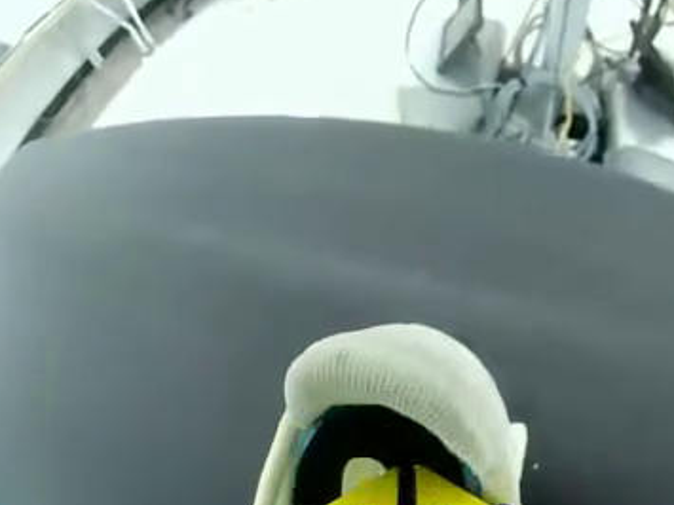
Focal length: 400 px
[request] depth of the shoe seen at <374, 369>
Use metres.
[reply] Around 0.115m.
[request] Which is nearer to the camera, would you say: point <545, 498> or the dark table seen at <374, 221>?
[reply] That's point <545, 498>.
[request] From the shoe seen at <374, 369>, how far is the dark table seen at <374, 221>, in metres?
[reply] Around 0.125m.
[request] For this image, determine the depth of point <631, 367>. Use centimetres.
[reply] 15.2cm from the camera.
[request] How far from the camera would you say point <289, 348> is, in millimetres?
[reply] About 203mm.
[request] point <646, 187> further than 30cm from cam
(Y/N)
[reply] N.
